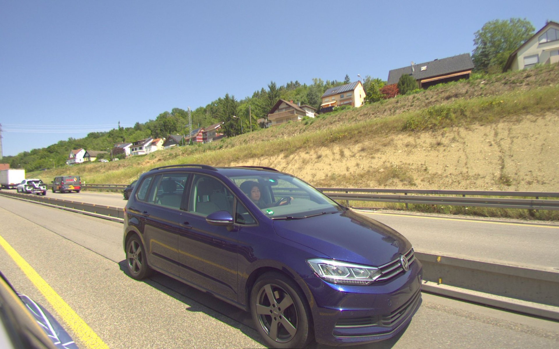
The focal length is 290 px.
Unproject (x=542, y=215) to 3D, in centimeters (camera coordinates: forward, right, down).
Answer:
(896, 825, 125)

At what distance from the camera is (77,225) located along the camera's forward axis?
9.61 meters

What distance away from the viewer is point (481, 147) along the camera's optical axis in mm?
15891

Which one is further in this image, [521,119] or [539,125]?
[521,119]

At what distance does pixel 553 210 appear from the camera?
886 cm

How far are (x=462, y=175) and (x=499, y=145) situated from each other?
3.08 meters

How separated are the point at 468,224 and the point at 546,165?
8079 millimetres

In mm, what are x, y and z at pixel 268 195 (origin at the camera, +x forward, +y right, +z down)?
(4447, -99, 333)

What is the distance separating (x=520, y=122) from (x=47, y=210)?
2591cm

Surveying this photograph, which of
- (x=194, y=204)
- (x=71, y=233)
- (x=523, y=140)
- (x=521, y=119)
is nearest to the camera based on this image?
(x=194, y=204)

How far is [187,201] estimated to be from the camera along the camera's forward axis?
18.6 ft

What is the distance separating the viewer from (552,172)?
1265cm

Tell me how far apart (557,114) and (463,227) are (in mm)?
13348

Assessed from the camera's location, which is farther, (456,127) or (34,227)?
(456,127)

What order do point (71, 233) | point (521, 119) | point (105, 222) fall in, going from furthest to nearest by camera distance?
point (521, 119) → point (105, 222) → point (71, 233)

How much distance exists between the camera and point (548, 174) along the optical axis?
12609 mm

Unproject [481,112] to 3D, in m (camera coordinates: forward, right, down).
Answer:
(18.68, 13.28, -3.84)

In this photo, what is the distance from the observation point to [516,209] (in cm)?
949

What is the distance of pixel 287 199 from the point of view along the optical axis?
14.6 ft

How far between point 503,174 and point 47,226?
18.5 metres

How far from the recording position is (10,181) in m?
56.1

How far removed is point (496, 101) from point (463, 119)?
226 centimetres

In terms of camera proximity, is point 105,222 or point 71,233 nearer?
point 71,233
